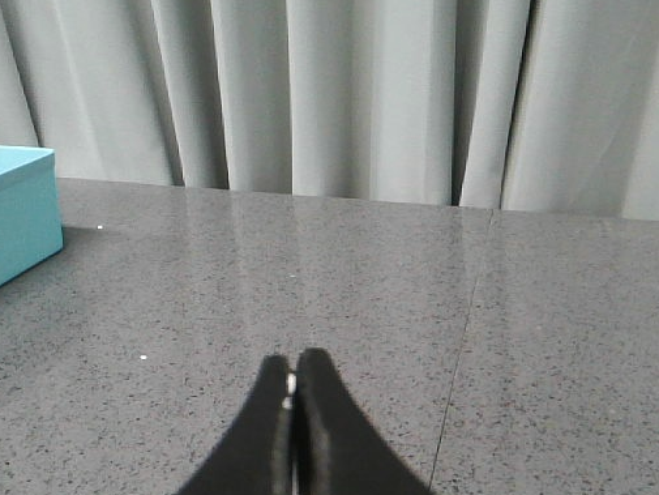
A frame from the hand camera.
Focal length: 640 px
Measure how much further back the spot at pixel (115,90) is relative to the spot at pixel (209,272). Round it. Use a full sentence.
The distance from the camera to the spot at pixel (115,90) exceeds that to the spot at pixel (209,272) by 7 inches.

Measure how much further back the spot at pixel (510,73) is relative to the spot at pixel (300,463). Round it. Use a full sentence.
The distance from the camera to the spot at pixel (510,73) exceeds that to the spot at pixel (300,463) by 21 inches.

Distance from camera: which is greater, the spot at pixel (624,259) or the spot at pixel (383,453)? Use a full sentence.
Checking the spot at pixel (624,259) against the spot at pixel (383,453), the farther from the camera turns out to be the spot at pixel (624,259).

